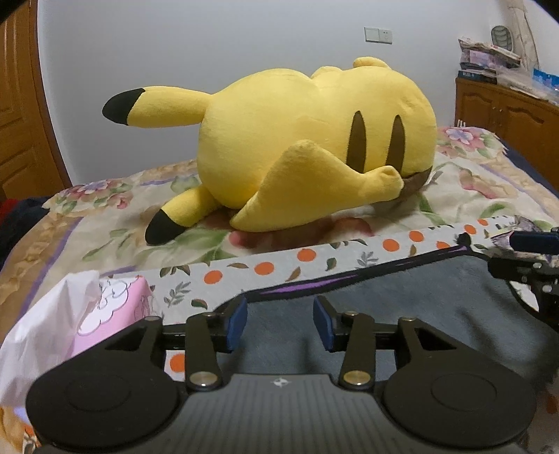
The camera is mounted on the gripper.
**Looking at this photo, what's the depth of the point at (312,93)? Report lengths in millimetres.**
321 mm.

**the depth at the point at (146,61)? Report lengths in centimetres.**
Close to 99.3 cm.

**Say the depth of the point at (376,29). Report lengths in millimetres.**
Somewhere near 1029 mm.

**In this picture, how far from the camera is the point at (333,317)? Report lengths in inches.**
Depth: 4.3 in.

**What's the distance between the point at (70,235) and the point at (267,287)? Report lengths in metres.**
The distance is about 0.437 m.

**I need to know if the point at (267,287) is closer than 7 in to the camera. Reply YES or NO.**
NO

